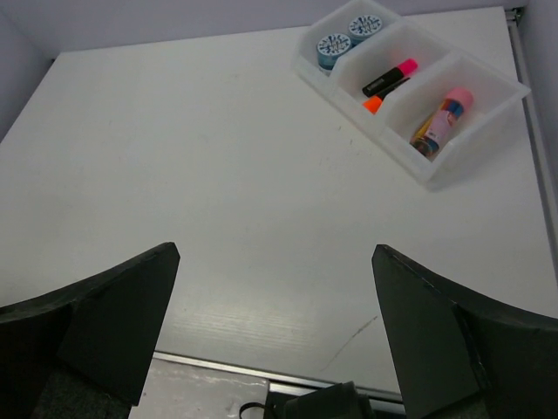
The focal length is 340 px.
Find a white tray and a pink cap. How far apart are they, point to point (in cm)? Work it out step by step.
White tray: at (446, 69), depth ≈ 51.1 cm
Pink cap: at (462, 95), depth ≈ 52.3 cm
Gap across the image ≈ 4.6 cm
Depth gap = 52.3 − 51.1 = 1.2 cm
Straight-line distance = √(gap across the image² + depth gap²) = √(4.6² + 1.2²) = 4.8 cm
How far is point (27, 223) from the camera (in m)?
0.66
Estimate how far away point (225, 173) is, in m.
0.61
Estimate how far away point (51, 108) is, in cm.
82.6
